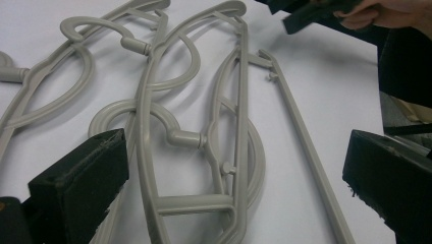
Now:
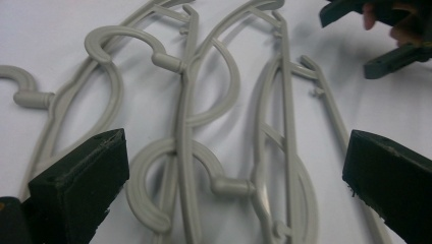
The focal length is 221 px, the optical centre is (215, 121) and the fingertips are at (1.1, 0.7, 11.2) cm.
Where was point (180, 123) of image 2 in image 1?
[141, 88]
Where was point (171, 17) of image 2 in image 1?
[144, 18]
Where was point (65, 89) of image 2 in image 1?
[41, 67]
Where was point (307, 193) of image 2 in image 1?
[255, 147]
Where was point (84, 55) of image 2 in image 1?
[61, 42]
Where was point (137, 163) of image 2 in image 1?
[99, 114]
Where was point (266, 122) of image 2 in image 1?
[224, 96]
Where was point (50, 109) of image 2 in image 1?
[25, 80]
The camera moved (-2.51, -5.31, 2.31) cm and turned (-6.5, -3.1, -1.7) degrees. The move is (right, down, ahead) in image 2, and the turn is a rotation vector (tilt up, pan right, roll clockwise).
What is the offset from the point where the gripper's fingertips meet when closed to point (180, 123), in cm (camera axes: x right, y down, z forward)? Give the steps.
Same point in image 1: (141, 88)
Lens distortion: small
Without the rotation = (141, 88) rotated by (6.5, 3.1, 1.7) degrees = (154, 61)
Parallax in y = 61 − 123 = -62 px
Pixels from centre = 61 − 121 = -60 px
Depth = (focal length × move down − pixels from centre × move ahead) / parallax = (221 × (-5.31) − (-60) × 2.31) / (-62) = (-1173.51 − (-138.6)) / (-62) = -1034.91 / (-62) = 16.7 cm
Right of the camera = (x − centre x) × depth / focal length = (180 − 215) × 16.7 / 221 = -2.6 cm
Down from the camera = (y − centre y) × depth / focal length = (123 − 121) × 16.7 / 221 = 0.2 cm
Offset = (right, down, depth) − fingertips = (-2.6, 0.2, 16.7) − (1.1, 0.7, 11.2) = (-3.7, -0.5, 5.5) cm
If I closed now, would that point be between the fingertips? no
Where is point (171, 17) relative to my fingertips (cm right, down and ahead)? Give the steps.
Same point in image 1: (144, 18)
Lens distortion: small
Without the rotation = (144, 18) rotated by (6.5, 3.1, 1.7) degrees = (157, -14)
Parallax in y = -14 − 17 = -31 px
Pixels from centre = -14 − 121 = -135 px
Depth = (focal length × move down − pixels from centre × move ahead) / parallax = (221 × (-5.31) − (-135) × 2.31) / (-31) = (-1173.51 − (-311.85)) / (-31) = -861.66 / (-31) = 27.8 cm
Right of the camera = (x − centre x) × depth / focal length = (171 − 215) × 27.8 / 221 = -5.5 cm
Down from the camera = (y − centre y) × depth / focal length = (17 − 121) × 27.8 / 221 = -13.1 cm
Offset = (right, down, depth) − fingertips = (-5.5, -13.1, 27.8) − (1.1, 0.7, 11.2) = (-6.6, -13.8, 16.6) cm
If I closed now, would that point be between the fingertips? no
